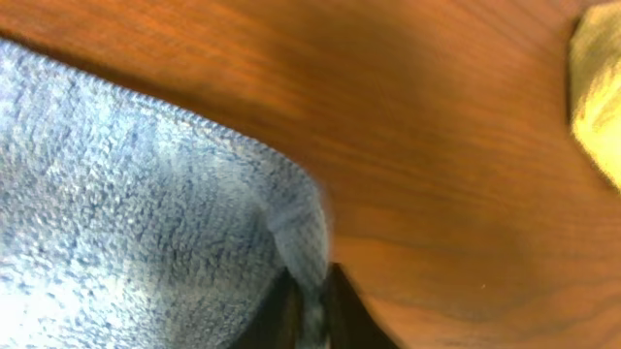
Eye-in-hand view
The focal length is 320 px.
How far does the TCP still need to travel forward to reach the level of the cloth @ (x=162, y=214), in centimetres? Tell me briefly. Around 2.6 centimeters to go.
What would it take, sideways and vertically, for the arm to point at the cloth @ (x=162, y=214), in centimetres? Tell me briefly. Move the gripper 5.3 centimeters to the left and 1.0 centimeters up.
